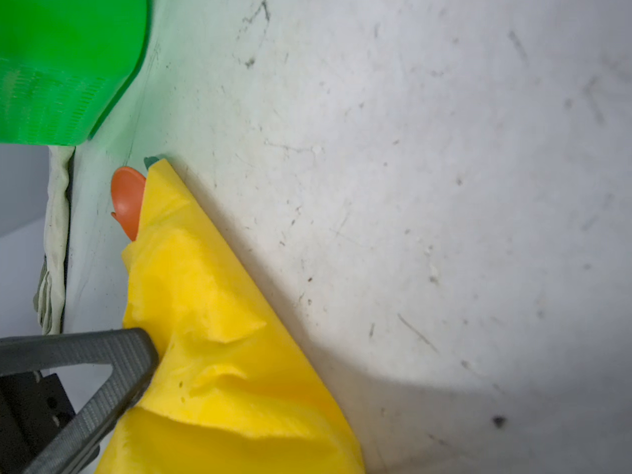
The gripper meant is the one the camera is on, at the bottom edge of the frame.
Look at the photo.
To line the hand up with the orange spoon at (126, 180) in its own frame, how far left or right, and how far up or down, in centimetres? 9.2 centimetres left, 4.9 centimetres up.
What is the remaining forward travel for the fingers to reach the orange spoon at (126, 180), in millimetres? 108 millimetres.
